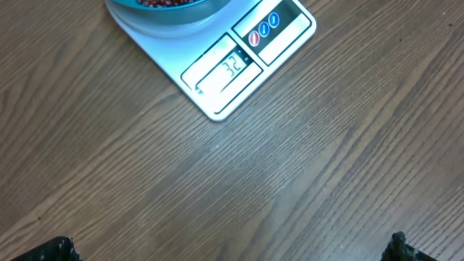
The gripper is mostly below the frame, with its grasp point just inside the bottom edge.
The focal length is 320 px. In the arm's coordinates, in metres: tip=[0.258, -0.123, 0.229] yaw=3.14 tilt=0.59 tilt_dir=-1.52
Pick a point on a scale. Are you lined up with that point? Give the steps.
Scale: at (219, 53)
Spot straight below the gripper: (238, 207)
Gap right in the picture ~ -0.020 m
Gap up in the picture ~ 0.156 m
Picture right, in the arm's axes = (cos(yaw), sin(yaw)) = (cos(3.14), sin(3.14)) = (-1.000, 0.002)
Picture up, in the arm's axes = (-sin(yaw), cos(yaw)) = (-0.002, -1.000)
Move = gap right * picture right + gap up * picture up = -0.020 * (-1.000, 0.002) + 0.156 * (-0.002, -1.000) = (0.020, -0.156) m
Goal = tip + move = (0.258, -0.123) + (0.020, -0.156) = (0.278, -0.279) m
Length of the move = sqrt(0.020**2 + (-0.156)**2) = 0.157 m
Lined up (within 0.02 m)? 0.157 >= 0.02, so no
